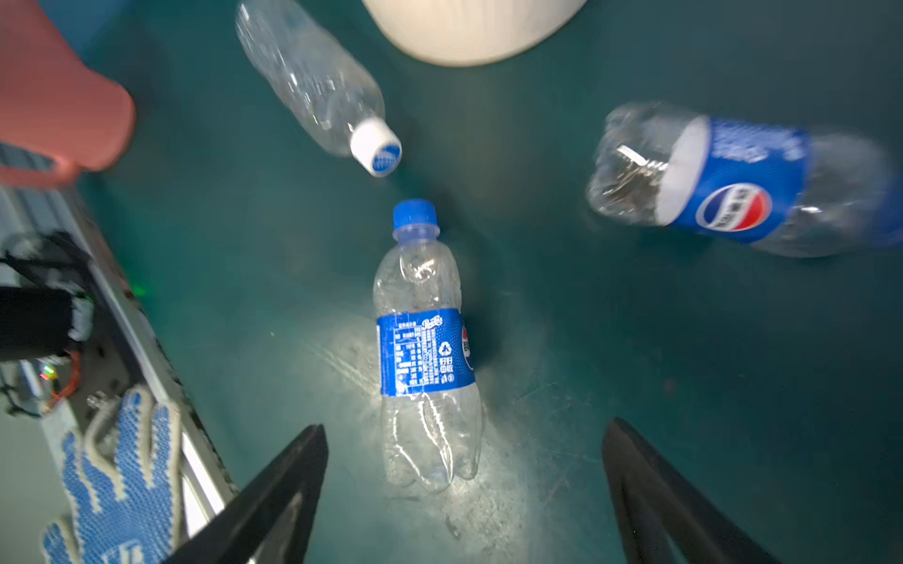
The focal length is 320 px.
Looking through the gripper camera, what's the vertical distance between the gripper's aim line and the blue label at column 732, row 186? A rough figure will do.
5 centimeters up
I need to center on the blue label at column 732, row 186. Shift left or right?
right
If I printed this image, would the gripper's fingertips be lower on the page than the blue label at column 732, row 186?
yes
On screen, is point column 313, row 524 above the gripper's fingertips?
no
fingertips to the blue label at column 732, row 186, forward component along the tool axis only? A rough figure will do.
10 centimeters
